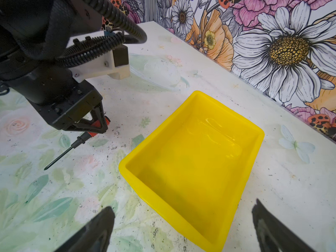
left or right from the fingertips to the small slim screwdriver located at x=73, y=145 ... left
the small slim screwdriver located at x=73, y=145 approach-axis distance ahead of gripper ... 157 mm
